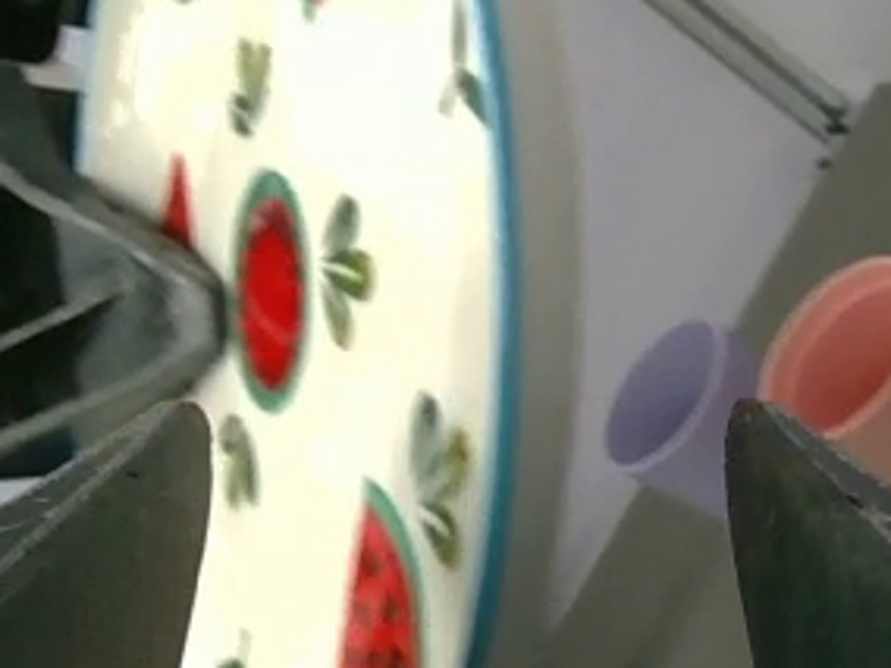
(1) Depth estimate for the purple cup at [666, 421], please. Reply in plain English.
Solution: Along the camera's viewing axis, the purple cup at [666, 421] is 0.618 meters out.
